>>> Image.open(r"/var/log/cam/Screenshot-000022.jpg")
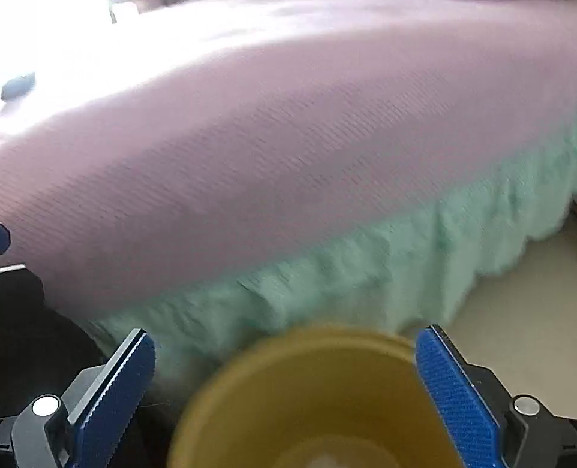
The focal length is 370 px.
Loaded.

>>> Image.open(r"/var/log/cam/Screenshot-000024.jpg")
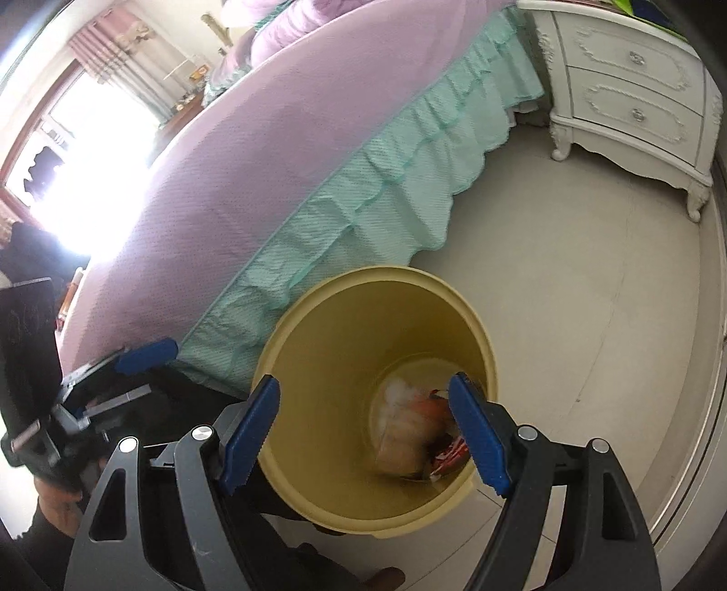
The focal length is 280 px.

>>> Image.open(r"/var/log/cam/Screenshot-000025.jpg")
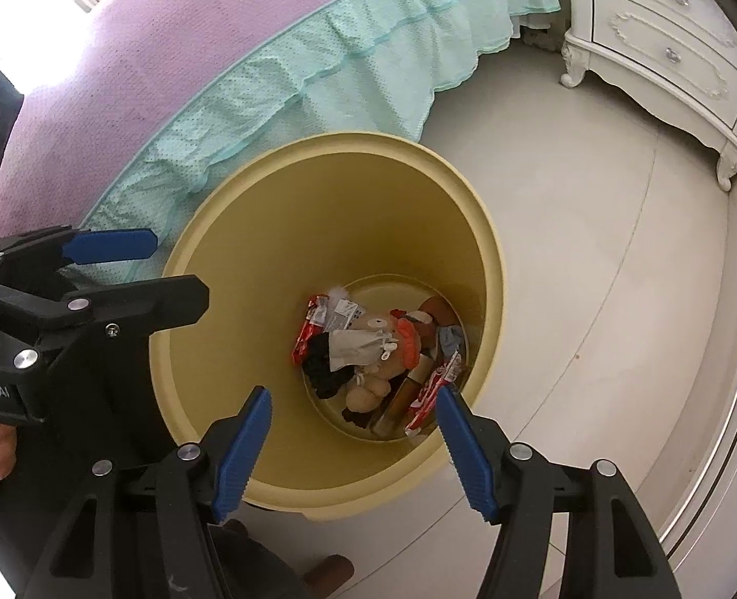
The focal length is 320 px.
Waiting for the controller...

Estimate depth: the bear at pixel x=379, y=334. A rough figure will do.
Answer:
I'd estimate 15 inches.
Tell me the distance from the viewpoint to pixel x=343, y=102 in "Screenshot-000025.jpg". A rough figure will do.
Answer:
13 inches from the camera.
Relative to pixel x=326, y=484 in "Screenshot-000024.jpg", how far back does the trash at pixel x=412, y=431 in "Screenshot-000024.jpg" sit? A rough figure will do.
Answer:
by 4 inches
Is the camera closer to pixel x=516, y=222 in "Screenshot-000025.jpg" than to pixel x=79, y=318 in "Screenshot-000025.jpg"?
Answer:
No.
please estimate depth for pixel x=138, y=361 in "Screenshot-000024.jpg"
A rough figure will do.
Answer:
About 7 inches from the camera.
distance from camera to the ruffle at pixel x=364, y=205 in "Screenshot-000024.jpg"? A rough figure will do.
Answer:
14 inches or so.
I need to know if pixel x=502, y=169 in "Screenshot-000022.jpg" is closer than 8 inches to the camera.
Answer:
No.
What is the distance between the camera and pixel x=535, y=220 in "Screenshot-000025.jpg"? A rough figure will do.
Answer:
18 inches.
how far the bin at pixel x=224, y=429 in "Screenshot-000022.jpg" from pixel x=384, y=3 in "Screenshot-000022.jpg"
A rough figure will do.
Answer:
Close to 24 inches.
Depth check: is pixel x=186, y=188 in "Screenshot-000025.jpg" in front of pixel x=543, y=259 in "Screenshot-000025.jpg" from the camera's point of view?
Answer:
Yes.
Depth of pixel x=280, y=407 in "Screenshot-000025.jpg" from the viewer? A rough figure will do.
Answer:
The depth is 14 inches.
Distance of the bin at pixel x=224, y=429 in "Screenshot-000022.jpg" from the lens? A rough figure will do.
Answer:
Maybe 13 inches.
